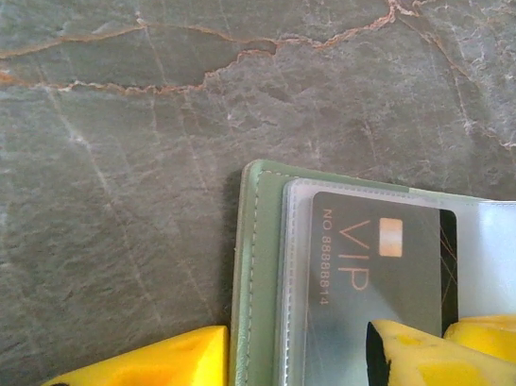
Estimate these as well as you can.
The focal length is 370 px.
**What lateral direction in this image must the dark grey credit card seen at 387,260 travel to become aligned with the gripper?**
left

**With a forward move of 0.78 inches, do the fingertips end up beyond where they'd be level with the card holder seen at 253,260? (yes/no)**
Yes.

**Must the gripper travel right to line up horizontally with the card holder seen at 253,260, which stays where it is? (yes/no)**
No.

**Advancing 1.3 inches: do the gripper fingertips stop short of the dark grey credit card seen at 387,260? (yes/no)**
No.

